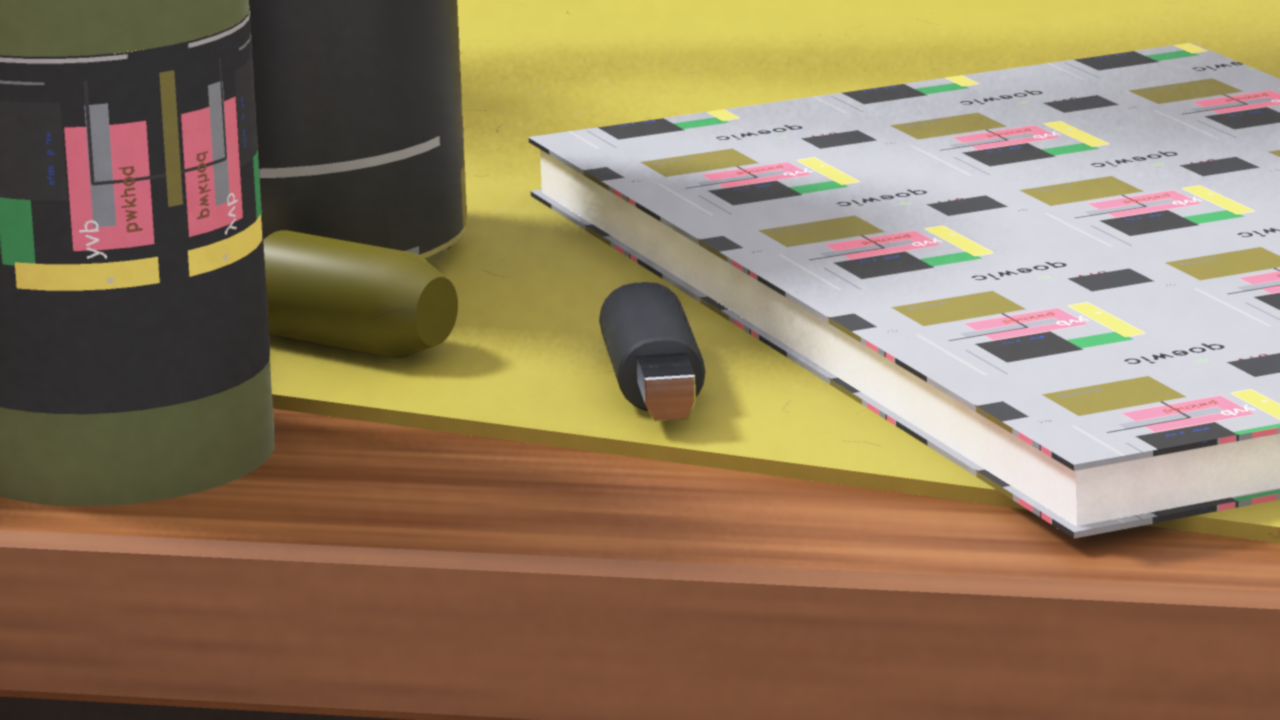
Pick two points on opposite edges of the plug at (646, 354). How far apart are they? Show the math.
Physical size ~ 1.4 cm
Edges: (613, 366), (694, 338)
Size in the image = sqrt((694 - 613)**2 + (366 - 338)**2) = 86 px
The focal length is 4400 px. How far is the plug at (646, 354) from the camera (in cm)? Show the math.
Distance from the camera = focal length * physical size / size in the image = 4400 * 1.4 / 86 = 71.6 cm
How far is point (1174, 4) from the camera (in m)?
0.96
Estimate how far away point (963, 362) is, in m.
0.69
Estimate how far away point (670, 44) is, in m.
0.94
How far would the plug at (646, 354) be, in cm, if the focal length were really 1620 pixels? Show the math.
Distance from the camera = focal length * physical size / size in the image = 1620 * 1.4 / 86 = 26.4 cm
